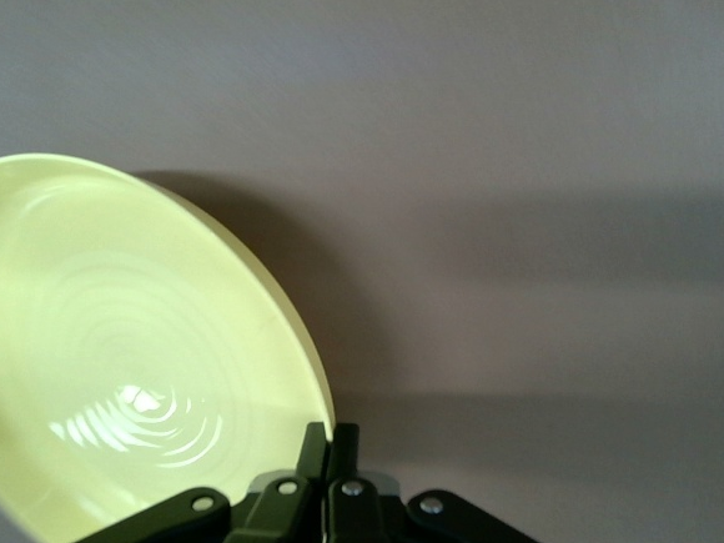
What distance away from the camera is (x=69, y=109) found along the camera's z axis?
0.574 ft

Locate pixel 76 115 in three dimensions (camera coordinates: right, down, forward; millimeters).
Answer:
(-103, -56, 175)

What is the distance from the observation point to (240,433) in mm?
185

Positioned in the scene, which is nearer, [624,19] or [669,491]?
[624,19]

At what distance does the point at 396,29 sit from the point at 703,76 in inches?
3.64

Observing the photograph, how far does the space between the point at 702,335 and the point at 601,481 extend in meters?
0.07

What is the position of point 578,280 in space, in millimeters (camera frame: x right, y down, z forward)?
(73, 3, 162)

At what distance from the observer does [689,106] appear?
5.65 inches

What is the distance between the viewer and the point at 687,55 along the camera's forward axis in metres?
0.14

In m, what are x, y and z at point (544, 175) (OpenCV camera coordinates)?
(0.059, -0.031, 0.155)

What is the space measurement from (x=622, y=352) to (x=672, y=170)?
0.206ft

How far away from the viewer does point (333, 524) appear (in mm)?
102

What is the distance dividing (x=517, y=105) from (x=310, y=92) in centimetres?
6.7

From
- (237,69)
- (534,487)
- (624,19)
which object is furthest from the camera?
(534,487)

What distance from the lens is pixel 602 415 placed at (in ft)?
0.57

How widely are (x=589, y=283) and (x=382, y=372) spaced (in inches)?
3.14

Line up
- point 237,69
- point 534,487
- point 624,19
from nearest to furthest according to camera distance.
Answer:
point 624,19 < point 237,69 < point 534,487

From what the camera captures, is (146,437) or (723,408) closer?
(723,408)

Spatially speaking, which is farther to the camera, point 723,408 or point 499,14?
point 723,408

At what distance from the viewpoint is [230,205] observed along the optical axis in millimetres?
174

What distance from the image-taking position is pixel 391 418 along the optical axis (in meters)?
0.19

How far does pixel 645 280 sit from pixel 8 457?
0.26 metres

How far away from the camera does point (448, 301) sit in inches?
6.73
